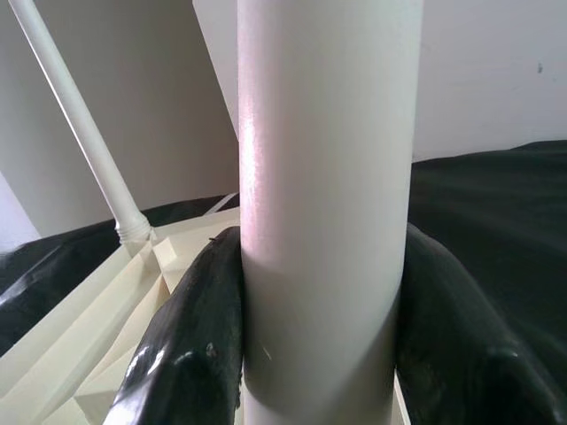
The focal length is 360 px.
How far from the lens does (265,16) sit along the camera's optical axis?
0.063 metres

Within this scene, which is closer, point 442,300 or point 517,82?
point 442,300

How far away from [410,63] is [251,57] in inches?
1.14

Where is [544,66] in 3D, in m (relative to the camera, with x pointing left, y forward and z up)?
(-0.356, 0.487, 0.193)

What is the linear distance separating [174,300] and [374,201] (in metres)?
0.039

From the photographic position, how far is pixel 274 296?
0.069 m

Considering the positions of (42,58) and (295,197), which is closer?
(295,197)

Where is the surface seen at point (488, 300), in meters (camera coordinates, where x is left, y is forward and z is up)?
(-0.035, 0.061, -0.016)

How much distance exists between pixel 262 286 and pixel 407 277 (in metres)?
0.028

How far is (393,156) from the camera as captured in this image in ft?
0.215

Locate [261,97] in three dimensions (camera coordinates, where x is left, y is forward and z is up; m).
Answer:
(0.004, 0.066, 0.020)

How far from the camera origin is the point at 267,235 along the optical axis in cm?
6.8

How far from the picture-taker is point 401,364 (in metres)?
0.071

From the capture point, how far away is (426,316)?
0.208ft

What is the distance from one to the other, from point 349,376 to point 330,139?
0.045 meters

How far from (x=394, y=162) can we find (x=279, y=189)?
22 millimetres

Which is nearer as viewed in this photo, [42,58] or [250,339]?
[250,339]

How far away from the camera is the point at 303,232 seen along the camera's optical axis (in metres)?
0.064

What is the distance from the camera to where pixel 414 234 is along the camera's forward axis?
7.8 cm

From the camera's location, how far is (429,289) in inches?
2.53
